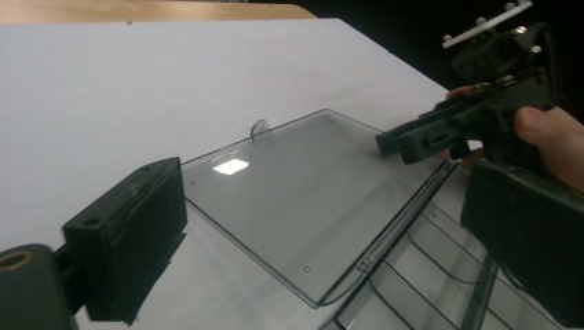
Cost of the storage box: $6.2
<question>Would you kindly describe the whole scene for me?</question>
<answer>A clear plastic container with a flat panel and divided compartments lies on a white surface. Dark gripper jaws show in the foreground, and a hand on the right holds another dark gripper device near the panel. The background is dark at the upper right, with a wood-coloured strip at the upper left.</answer>
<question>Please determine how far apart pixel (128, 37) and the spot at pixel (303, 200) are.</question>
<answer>0.233m</answer>
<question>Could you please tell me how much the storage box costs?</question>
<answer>$6.2</answer>
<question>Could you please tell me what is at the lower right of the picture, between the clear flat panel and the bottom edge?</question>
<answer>Clear divided compartments</answer>
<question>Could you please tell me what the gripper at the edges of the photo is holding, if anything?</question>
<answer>The gripper in the foreground isn't holding anything between its dark jaws.</answer>
